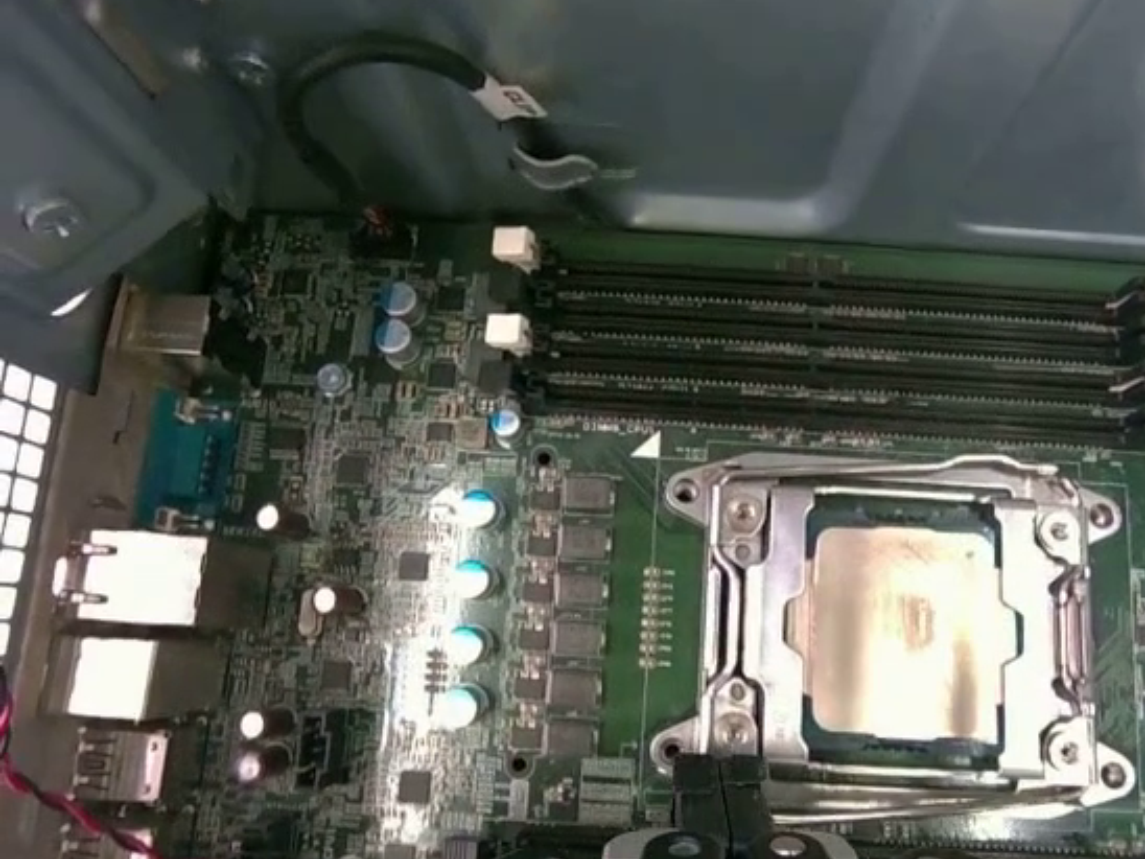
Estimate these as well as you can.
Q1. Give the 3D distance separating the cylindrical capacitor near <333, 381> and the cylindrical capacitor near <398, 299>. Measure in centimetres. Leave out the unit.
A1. 2.4

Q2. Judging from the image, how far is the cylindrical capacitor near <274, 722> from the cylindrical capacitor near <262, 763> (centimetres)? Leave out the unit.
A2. 0.8

